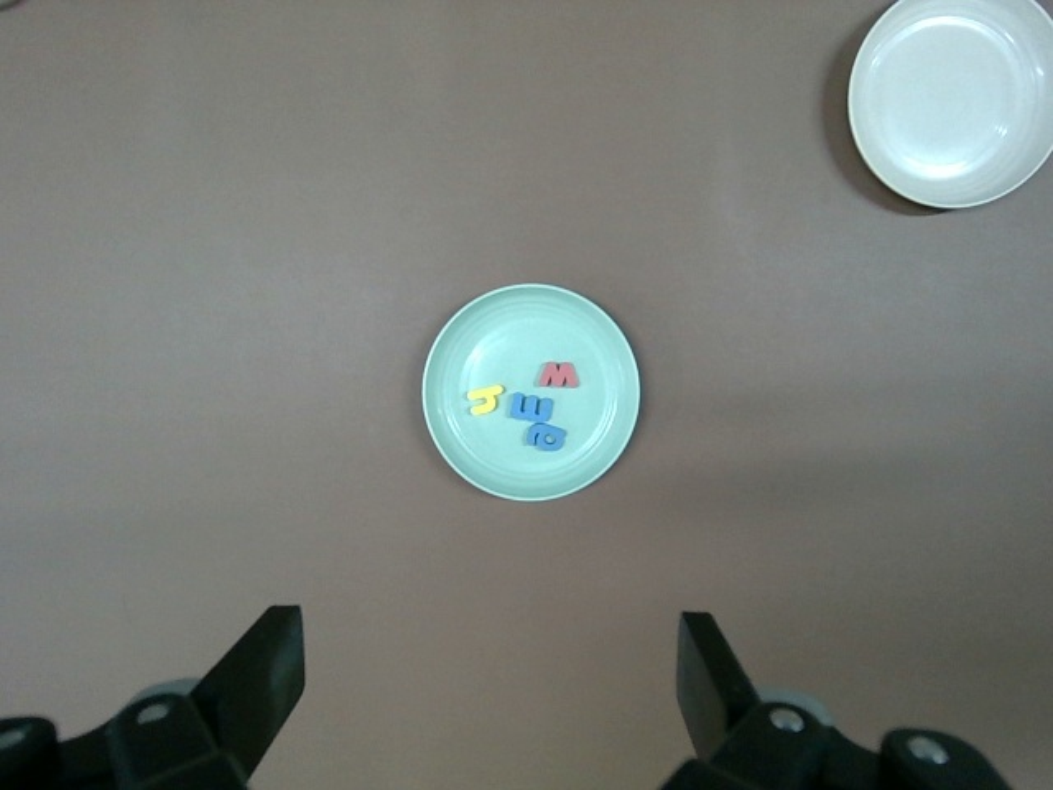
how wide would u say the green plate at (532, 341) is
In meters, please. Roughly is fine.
0.20 m.
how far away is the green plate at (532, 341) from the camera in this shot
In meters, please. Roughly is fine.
0.60 m.
